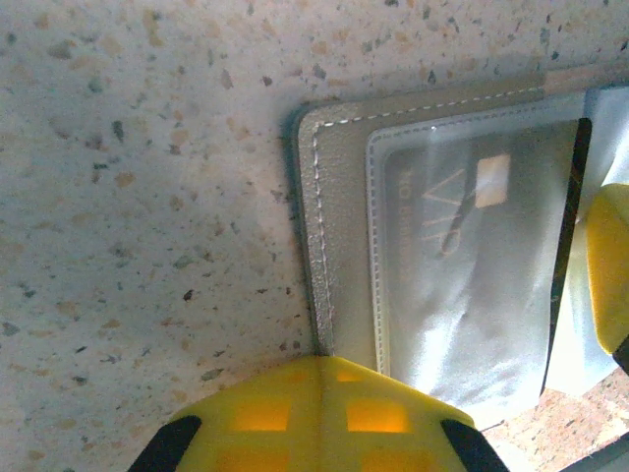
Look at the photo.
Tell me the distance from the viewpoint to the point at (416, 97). 7.7 centimeters
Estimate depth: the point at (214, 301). 7.6 centimeters
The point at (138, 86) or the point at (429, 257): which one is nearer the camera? the point at (138, 86)
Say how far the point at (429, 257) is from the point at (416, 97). 3.6 centimeters
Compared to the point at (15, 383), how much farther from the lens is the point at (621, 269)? 2.1 centimeters
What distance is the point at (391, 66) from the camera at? 7.5 centimeters
